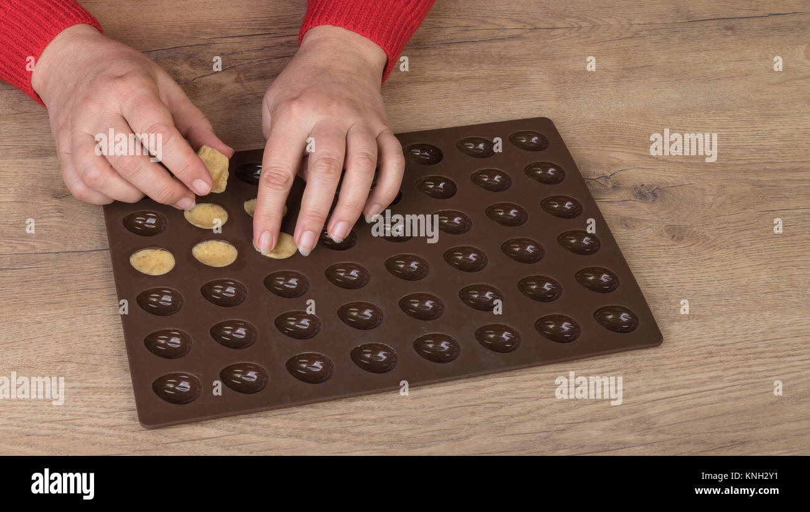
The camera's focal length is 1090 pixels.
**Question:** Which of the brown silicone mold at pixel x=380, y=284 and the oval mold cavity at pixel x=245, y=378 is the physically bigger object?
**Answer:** The brown silicone mold

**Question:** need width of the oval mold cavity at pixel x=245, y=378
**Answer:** 0.7 inches

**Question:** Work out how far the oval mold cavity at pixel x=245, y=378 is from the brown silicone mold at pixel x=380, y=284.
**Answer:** 4.1 inches

